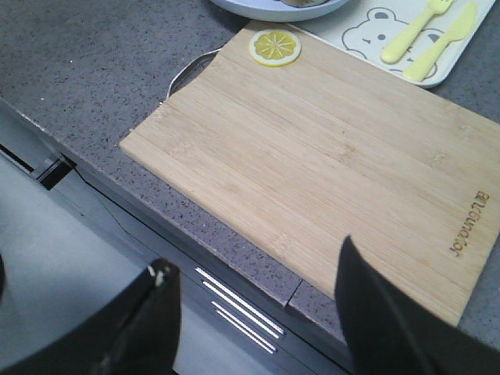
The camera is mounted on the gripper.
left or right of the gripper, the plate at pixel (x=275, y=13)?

Right.

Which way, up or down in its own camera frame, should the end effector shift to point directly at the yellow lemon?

Up.

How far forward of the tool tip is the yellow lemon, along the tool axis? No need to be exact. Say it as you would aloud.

Thirty-six centimetres.

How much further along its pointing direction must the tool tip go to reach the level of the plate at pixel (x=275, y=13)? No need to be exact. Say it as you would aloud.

Thirty-seven centimetres.

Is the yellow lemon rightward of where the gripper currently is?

Yes.

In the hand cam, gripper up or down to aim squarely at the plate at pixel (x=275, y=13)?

Up.

